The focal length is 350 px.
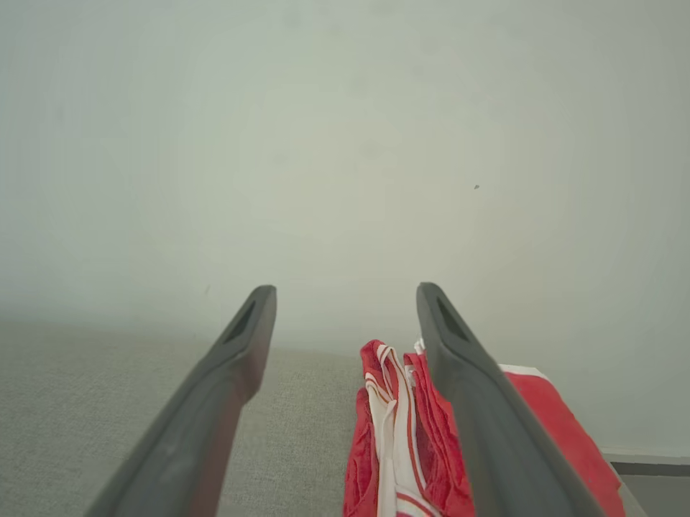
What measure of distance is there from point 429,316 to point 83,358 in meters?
0.413

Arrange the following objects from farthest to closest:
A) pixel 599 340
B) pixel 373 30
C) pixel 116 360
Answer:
pixel 599 340, pixel 373 30, pixel 116 360

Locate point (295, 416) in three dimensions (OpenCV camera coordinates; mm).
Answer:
(-48, 151, 331)

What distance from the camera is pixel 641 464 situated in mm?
660

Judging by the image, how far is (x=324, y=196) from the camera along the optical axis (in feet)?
1.700

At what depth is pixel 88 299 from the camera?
58.5cm

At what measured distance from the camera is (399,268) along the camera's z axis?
0.547 meters

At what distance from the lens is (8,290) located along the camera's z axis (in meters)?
0.584

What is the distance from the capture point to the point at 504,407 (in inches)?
2.58

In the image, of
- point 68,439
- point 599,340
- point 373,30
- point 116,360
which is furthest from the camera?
point 599,340

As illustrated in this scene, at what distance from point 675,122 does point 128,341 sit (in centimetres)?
75.4

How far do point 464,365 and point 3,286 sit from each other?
77.5cm

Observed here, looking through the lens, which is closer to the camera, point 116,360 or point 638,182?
point 116,360

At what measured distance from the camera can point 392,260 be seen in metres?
0.544

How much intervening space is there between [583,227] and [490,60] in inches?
10.69

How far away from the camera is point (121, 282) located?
0.574 meters

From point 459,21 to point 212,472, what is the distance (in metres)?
0.530

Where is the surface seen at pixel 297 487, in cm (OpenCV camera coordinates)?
(-3.7, 17.6, 26.0)

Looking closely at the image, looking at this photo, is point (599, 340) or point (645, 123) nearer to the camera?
point (645, 123)

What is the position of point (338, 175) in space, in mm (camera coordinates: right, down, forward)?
(-9, -116, 508)

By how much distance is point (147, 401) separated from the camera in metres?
0.324

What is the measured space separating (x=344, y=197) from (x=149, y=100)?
0.942 ft
